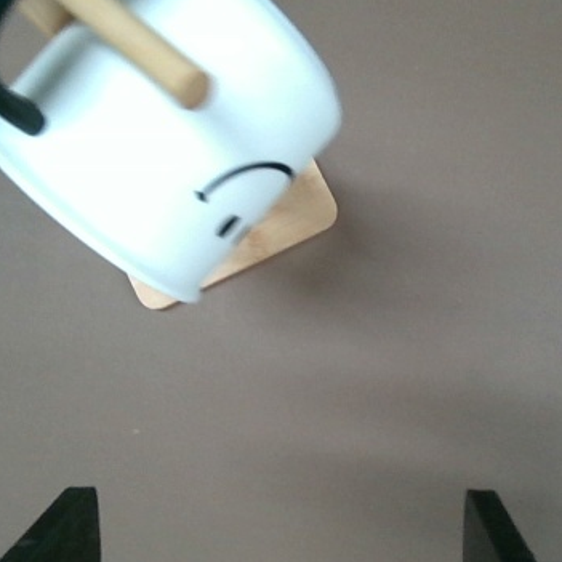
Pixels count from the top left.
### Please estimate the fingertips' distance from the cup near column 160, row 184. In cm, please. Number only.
10.1

